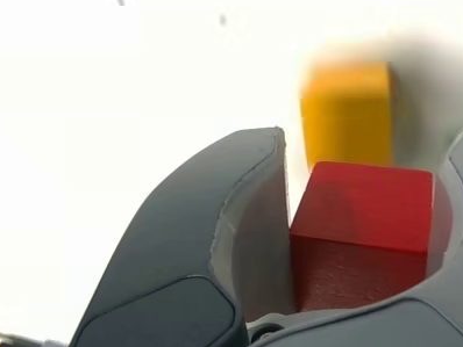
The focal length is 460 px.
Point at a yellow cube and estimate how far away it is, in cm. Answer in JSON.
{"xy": [347, 98], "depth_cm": 20.6}
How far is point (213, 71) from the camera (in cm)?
25.4
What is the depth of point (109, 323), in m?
0.069
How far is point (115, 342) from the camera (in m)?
0.066
